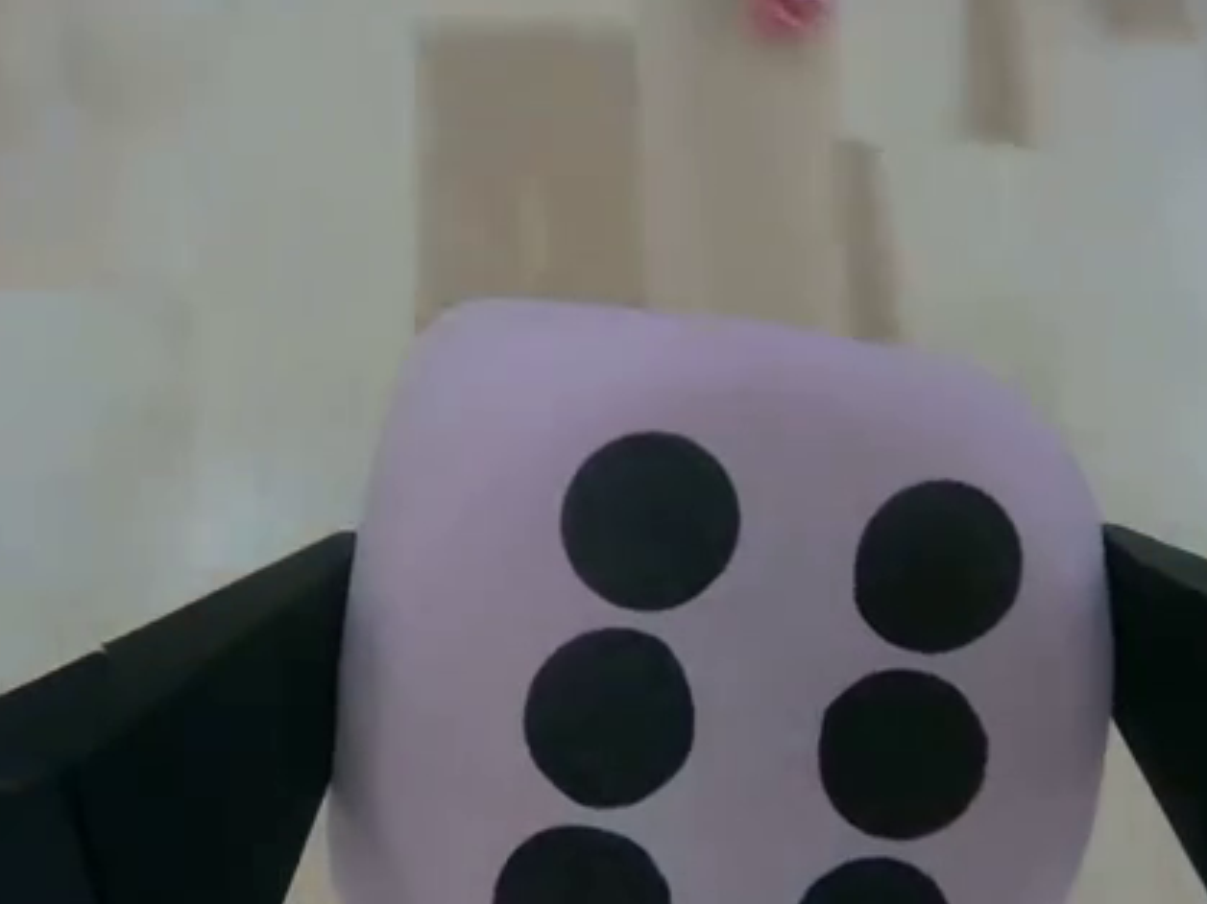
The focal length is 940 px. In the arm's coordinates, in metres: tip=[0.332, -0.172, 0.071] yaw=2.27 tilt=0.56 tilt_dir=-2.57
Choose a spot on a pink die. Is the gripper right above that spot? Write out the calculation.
Pink die: pixel (724, 669)
Going straight down, the gripper lands at: (738, 566)
Error right in the picture ≈ -0.005 m
Error up in the picture ≈ -0.010 m
Picture right, in the arm's axes = (cos(yaw), sin(yaw)) = (cos(2.27), sin(2.27)) = (-0.644, 0.765)
Picture up, in the arm's axes = (-sin(yaw), cos(yaw)) = (-0.765, -0.644)
Move = error right × picture right + error up × picture up = -0.005 × (-0.644, 0.765) + (-0.010) × (-0.765, -0.644) = (0.011, 0.003) m
New position = tip + move = (0.332, -0.172) + (0.011, 0.003) = (0.343, -0.169) m
Length of the move = √(0.011² + 0.003²) = 0.011 m
Lined up (within 0.02 m)? 0.011 < 0.02, so yes
